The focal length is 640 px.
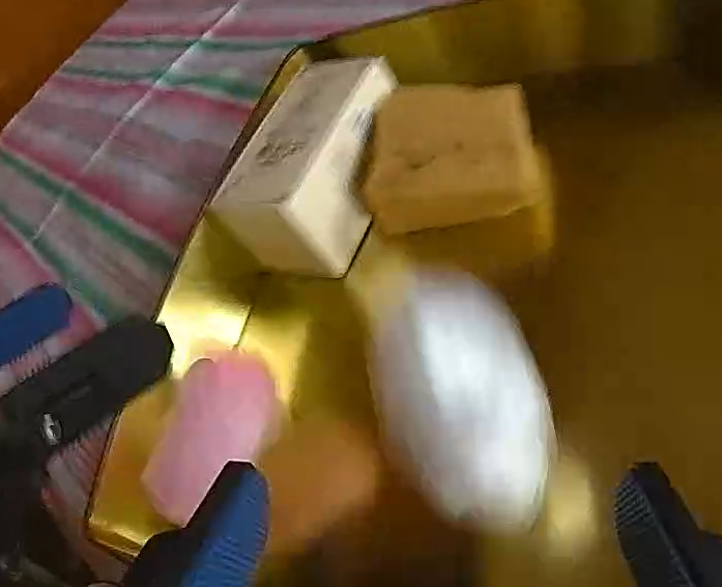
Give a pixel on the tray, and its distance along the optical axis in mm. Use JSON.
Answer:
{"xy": [715, 198], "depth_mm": 226}

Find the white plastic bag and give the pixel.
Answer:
(461, 395)

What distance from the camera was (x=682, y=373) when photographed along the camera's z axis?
19.9cm

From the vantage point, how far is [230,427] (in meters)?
0.225

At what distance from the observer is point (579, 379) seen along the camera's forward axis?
0.217 metres

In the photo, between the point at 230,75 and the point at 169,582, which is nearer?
the point at 169,582

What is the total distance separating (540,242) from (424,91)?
9.2 cm

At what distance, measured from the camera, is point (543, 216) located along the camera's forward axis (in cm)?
26.1

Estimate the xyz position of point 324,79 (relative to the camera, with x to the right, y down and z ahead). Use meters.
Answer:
(-0.020, -0.106, 0.304)

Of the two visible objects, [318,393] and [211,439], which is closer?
[211,439]

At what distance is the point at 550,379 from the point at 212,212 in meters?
0.170

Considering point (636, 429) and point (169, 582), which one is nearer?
point (169, 582)

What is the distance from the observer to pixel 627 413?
0.202 meters

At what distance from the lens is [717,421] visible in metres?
0.185

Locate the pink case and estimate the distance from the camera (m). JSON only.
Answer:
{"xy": [218, 437], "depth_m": 0.224}

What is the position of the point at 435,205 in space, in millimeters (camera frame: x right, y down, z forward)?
(31, -37, 267)

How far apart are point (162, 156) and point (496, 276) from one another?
0.298 m

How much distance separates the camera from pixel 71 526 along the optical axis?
301mm

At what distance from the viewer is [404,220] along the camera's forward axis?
0.281m

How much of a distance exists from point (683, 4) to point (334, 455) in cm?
25.0
